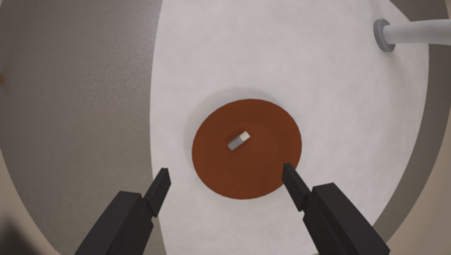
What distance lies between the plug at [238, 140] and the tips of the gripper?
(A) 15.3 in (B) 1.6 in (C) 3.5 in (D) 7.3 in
D
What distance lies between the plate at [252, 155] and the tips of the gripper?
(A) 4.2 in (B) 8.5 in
B
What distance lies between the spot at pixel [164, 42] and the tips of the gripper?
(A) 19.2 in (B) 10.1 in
B
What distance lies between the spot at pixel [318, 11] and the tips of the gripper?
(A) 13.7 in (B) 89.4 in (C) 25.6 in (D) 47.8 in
A
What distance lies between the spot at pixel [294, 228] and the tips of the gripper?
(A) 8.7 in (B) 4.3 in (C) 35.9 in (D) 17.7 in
D
